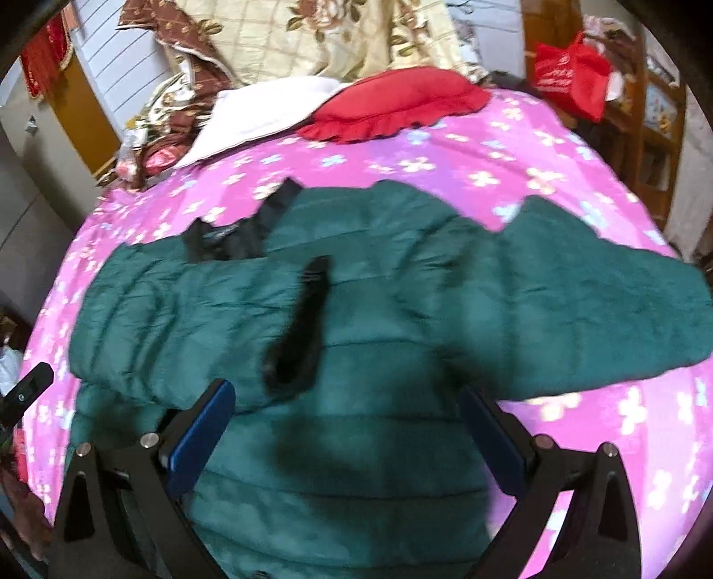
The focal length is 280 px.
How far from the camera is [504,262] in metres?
0.148

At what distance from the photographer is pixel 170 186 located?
1.734 ft

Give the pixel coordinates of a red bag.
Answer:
(566,76)

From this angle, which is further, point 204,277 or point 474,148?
point 474,148

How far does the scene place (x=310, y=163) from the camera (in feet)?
1.286

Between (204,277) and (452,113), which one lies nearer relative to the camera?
(204,277)

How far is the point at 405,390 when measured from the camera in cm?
15.4

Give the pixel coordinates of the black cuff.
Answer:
(299, 330)

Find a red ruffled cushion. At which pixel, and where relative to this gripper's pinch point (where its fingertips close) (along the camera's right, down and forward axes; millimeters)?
[392, 107], offset (85, -384, 255)

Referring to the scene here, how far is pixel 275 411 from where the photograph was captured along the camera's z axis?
0.548ft

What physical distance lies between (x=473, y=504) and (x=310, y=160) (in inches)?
18.55

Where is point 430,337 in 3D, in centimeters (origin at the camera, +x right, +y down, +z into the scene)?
(5.3, 2.1, 16.1)

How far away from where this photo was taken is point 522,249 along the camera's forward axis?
145 millimetres

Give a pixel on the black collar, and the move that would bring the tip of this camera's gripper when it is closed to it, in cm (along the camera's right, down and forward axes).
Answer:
[232,236], offset (-12.3, -11.0, 14.5)

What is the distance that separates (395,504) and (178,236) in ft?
1.260

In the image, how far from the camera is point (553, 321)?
0.397 ft

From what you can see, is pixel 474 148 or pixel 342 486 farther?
pixel 474 148

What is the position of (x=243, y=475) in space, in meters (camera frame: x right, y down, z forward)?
(-0.066, 0.111, 0.144)

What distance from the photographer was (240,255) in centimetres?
25.4

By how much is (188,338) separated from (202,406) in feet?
0.400

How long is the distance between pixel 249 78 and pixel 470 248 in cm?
93.8
